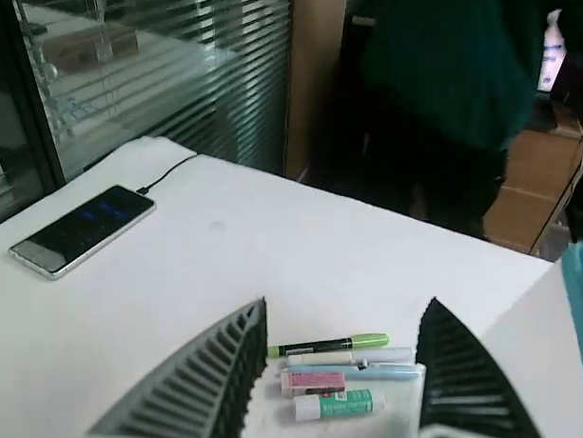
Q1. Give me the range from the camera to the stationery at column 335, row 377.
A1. Somewhere near 15.5 in.

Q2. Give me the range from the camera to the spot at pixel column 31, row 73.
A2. Somewhere near 22.6 in.

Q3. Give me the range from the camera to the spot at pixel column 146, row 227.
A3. Somewhere near 22.5 in.

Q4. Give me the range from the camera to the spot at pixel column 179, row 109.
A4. Somewhere near 35.2 in.

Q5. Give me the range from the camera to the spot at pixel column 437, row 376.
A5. Somewhere near 3.7 in.

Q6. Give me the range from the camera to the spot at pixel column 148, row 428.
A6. Somewhere near 3.1 in.

